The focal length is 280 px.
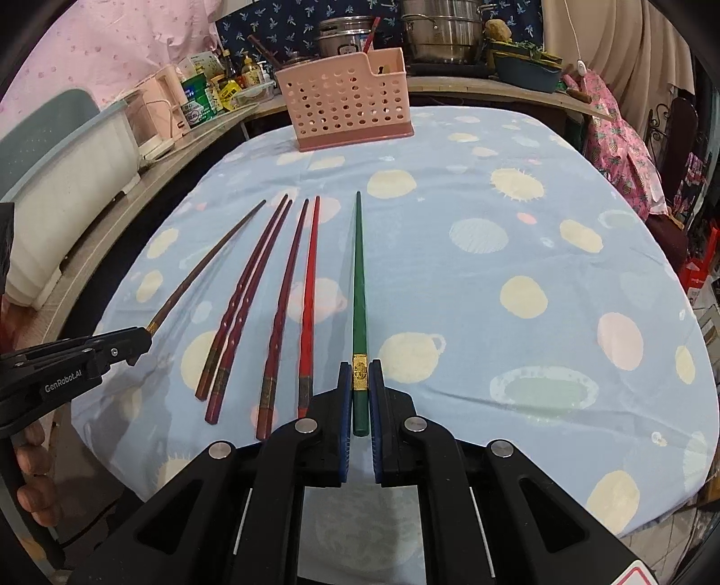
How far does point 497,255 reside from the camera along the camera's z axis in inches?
7.60

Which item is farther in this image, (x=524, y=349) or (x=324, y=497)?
(x=524, y=349)

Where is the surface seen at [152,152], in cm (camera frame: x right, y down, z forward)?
(-49.1, -35.0, 44.3)

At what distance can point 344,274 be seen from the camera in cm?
20.8

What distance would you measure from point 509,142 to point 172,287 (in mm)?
476

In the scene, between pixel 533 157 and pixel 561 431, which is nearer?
pixel 561 431

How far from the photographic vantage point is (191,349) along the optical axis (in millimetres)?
191

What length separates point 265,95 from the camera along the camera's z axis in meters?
0.691

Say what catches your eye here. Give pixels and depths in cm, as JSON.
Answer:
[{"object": "green chopstick", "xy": [359, 278], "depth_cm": 18.5}, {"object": "basket", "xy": [344, 108], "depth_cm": 33.6}]

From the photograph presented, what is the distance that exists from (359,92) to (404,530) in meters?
0.458

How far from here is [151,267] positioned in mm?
283

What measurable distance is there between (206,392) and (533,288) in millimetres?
238

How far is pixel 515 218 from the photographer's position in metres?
0.215

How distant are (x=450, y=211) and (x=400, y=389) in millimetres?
166

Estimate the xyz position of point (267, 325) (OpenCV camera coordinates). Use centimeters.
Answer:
(-6.7, 1.7, 19.2)

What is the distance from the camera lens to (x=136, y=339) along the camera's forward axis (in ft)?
0.472

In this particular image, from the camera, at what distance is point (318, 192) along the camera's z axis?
0.955 feet

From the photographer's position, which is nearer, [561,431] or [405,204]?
[561,431]
